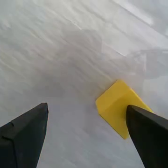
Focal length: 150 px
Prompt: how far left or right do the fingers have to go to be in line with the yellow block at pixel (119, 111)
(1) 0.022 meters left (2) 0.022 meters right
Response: 2

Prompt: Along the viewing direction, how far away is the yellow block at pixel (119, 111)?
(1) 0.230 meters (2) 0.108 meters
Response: 2

